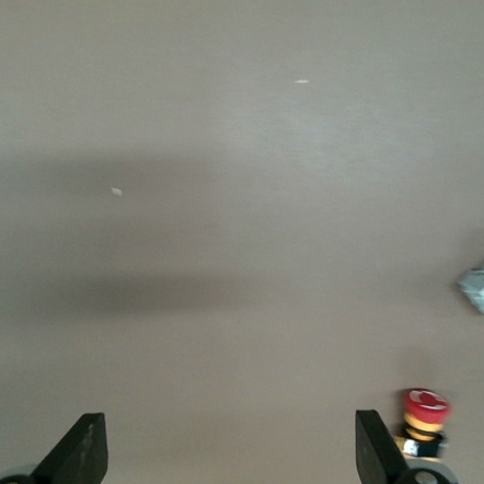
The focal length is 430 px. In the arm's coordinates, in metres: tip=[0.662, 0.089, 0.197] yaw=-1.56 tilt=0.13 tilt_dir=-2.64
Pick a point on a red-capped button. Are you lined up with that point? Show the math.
Red-capped button: pixel (427, 405)
Where the gripper would land: (228, 280)
Error right in the picture ~ 0.174 m
Error up in the picture ~ -0.115 m
Picture right, in the arm's axes = (cos(yaw), sin(yaw)) = (cos(-1.56), sin(-1.56)) = (0.011, -1.000)
Picture up, in the arm's axes = (-sin(yaw), cos(yaw)) = (1.000, 0.011)
Move = error right * picture right + error up * picture up = 0.174 * (0.011, -1.000) + (-0.115) * (1.000, 0.011) = (-0.113, -0.175) m
Goal = tip + move = (0.662, 0.089) + (-0.113, -0.175) = (0.549, -0.086) m
Distance to move = sqrt((-0.113)**2 + (-0.175)**2) = 0.208 m
Lined up (within 0.02 m)? 0.208 >= 0.02, so no
